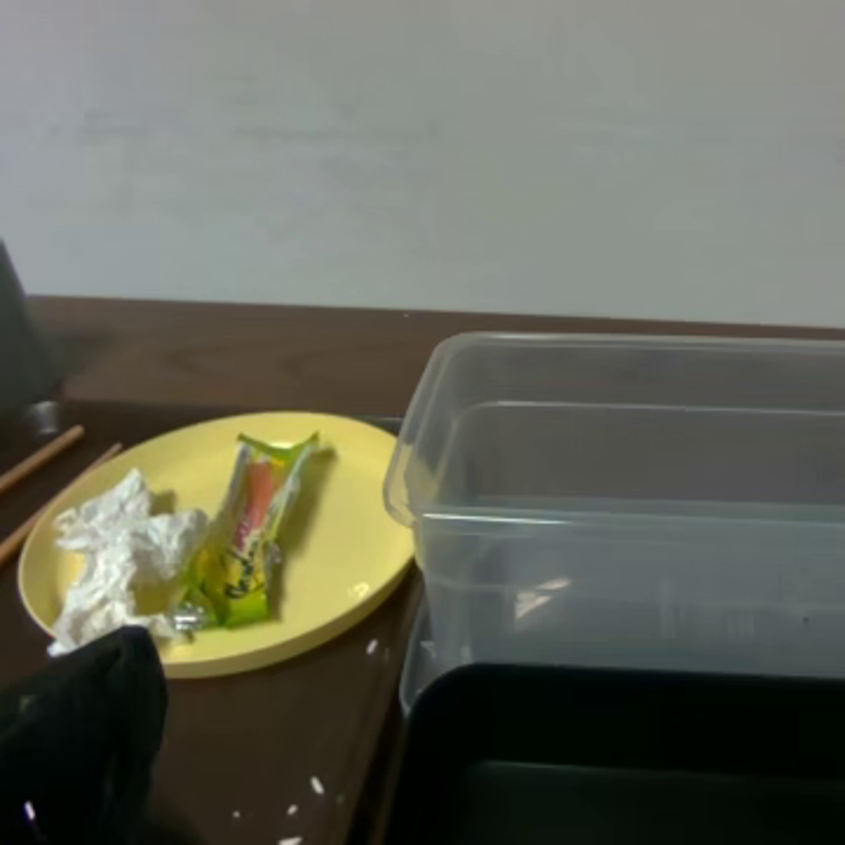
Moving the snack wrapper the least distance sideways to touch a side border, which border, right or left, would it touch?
left
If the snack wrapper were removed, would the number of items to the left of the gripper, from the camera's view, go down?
yes
